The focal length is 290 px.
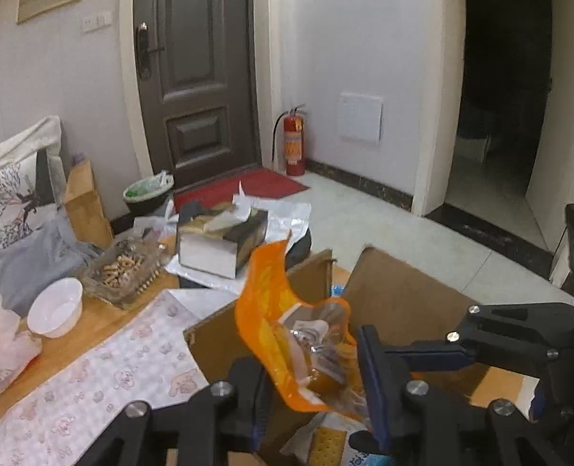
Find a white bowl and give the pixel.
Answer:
(56,300)

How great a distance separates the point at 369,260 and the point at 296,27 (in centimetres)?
204.8

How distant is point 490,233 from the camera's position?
135.1cm

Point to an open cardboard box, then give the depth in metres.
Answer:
(415, 298), 0.223 metres

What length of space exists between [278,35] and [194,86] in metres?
0.688

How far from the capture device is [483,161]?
242.2 centimetres

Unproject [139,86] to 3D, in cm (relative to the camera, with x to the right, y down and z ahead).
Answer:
(-96.5, -95.2, 153.8)

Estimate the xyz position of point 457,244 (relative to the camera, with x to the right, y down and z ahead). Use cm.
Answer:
(85.7, 4.4, 129.4)

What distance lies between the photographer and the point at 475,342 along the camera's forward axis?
13.2cm

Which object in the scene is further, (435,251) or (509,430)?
(435,251)

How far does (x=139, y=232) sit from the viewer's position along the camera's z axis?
1.149 meters

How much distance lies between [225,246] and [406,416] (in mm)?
372

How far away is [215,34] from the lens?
1683 mm

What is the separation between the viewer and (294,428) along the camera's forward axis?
22.7 cm

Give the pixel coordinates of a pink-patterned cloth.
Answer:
[58, 412]

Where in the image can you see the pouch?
[292, 340]

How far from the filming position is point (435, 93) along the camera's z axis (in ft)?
3.922

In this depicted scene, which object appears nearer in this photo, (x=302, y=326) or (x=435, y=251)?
(x=302, y=326)

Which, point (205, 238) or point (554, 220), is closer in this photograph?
point (205, 238)

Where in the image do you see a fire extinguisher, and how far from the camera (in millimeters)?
(294, 143), 1988 millimeters

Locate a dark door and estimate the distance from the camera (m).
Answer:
(196, 55), 1.685 m

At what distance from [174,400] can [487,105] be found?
3.176 metres

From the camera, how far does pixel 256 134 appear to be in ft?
7.480
